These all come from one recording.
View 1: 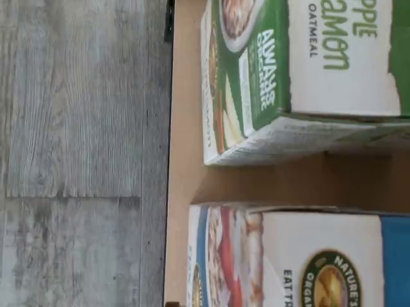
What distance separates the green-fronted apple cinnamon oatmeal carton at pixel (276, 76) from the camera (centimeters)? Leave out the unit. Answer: 13.7
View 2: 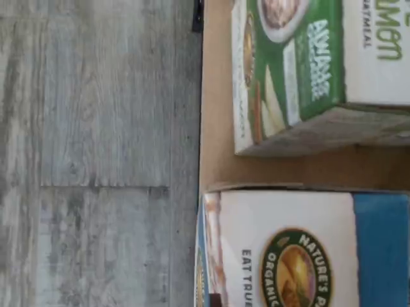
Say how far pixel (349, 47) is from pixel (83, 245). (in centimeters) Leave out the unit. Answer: 34.0
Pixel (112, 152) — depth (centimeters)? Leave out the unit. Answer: 40.9
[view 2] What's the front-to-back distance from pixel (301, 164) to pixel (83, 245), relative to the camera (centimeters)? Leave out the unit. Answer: 6.0
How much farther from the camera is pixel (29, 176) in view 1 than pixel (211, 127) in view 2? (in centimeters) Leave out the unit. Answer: 5.3
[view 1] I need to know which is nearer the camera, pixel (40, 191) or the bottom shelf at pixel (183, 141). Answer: bottom shelf at pixel (183, 141)
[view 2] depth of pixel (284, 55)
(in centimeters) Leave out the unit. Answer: 18.6
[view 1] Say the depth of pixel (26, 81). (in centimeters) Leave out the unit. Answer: 40.4
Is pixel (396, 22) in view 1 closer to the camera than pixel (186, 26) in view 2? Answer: yes
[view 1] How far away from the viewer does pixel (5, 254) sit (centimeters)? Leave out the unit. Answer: 38.1
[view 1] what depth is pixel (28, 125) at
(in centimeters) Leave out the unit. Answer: 39.9
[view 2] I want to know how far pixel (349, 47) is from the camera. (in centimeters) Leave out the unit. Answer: 13.8
